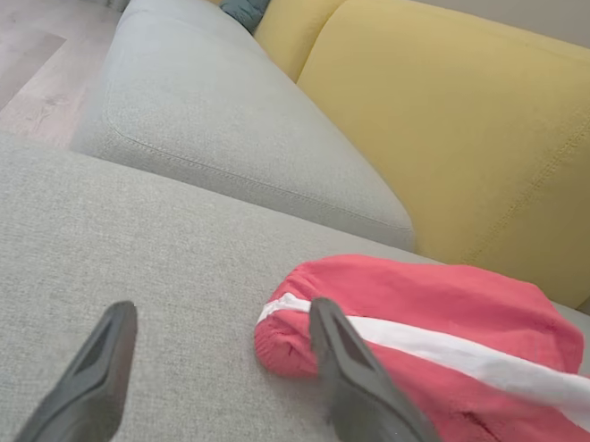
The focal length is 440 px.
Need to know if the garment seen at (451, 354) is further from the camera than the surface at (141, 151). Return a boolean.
False
